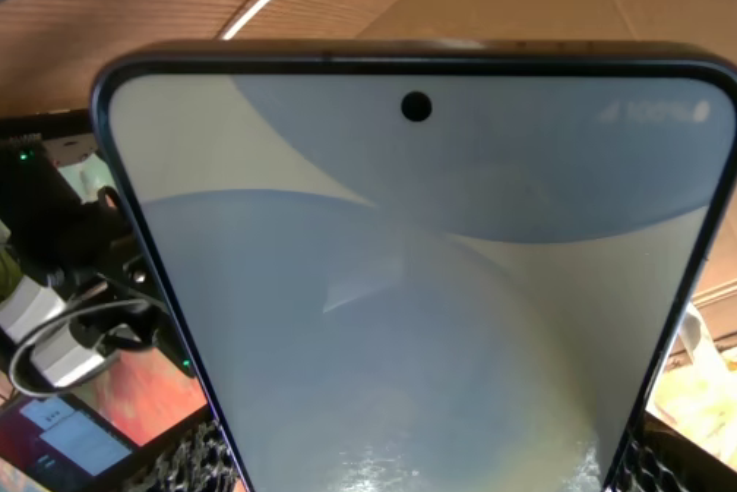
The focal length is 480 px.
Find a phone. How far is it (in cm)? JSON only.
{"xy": [424, 210], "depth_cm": 6.2}
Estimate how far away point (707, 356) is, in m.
0.96
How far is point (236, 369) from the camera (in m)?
0.08
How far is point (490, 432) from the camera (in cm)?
8.4
